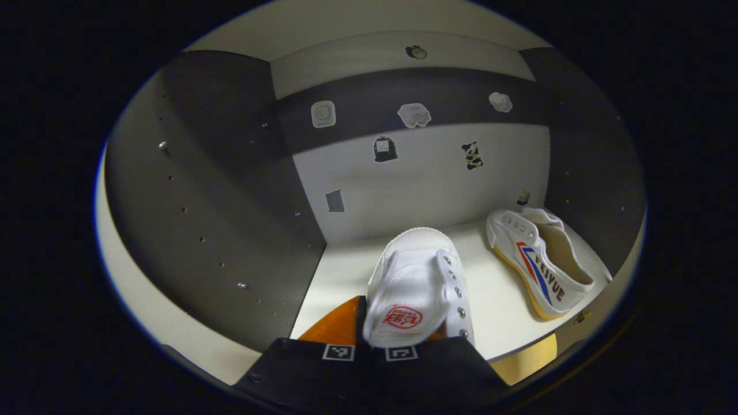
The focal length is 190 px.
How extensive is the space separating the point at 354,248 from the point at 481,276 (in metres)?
0.22

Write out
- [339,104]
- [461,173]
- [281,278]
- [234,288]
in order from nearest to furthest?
[234,288] < [281,278] < [339,104] < [461,173]

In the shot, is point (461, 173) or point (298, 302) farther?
point (461, 173)

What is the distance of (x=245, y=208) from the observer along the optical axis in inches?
6.37

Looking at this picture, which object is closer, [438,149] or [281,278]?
[281,278]

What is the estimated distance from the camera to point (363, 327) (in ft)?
0.29

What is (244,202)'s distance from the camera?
0.16 m

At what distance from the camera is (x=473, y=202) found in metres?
0.29

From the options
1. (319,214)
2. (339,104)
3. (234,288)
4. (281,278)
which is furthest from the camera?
(319,214)

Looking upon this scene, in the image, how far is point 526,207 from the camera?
0.28 metres

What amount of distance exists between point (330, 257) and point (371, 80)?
0.34 meters

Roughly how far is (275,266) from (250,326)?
0.307 feet

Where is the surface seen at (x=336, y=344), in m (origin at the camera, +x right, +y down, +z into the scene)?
(-0.017, 0.078, 0.070)

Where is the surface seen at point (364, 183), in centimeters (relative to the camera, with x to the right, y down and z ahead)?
(-0.9, -4.9, 28.7)

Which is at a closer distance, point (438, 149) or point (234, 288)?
point (234, 288)

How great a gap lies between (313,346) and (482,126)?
0.35 metres

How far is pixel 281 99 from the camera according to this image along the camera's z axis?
0.709 feet

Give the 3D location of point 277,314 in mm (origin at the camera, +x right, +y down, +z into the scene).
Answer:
(-109, 138, 163)

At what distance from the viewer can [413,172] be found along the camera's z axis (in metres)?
0.27

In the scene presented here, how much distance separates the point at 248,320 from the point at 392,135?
1.034ft

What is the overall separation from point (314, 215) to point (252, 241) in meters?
0.16

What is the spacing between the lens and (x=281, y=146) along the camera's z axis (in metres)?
0.24

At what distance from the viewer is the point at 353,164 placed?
272mm
